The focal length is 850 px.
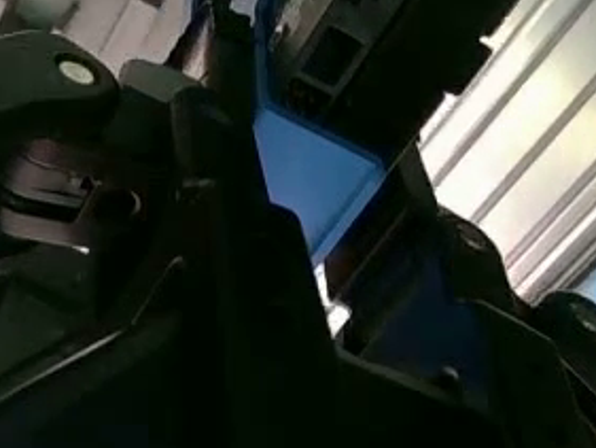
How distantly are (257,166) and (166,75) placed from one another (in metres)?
0.03

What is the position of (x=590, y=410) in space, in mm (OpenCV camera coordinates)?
(37, 24, 112)

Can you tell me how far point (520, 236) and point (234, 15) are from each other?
45.5 cm

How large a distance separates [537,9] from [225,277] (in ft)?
1.47

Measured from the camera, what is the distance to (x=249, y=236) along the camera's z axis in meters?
0.09

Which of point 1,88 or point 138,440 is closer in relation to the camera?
point 138,440

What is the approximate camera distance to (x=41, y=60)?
102mm

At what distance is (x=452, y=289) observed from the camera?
0.371 ft

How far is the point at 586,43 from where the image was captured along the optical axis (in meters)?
0.50

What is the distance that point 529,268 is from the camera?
23.06 inches

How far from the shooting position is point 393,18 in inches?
4.69

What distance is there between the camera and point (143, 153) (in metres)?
0.11

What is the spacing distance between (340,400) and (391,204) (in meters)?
0.06

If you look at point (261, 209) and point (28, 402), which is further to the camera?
point (261, 209)

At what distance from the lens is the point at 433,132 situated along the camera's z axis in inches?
20.85

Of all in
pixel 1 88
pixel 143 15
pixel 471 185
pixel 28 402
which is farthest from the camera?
pixel 471 185

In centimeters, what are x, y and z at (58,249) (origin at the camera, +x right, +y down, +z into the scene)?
(-3.2, 0.3, 11.2)

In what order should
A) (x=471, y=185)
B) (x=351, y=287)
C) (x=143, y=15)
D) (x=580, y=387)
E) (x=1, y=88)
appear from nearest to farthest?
1. (x=1, y=88)
2. (x=580, y=387)
3. (x=351, y=287)
4. (x=143, y=15)
5. (x=471, y=185)

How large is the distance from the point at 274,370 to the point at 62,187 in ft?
0.14

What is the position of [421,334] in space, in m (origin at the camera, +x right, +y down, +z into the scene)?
(0.016, 0.014, 0.115)

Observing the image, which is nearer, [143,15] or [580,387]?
[580,387]

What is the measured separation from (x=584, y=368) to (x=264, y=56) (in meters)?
0.07

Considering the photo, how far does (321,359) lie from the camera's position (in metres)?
0.08
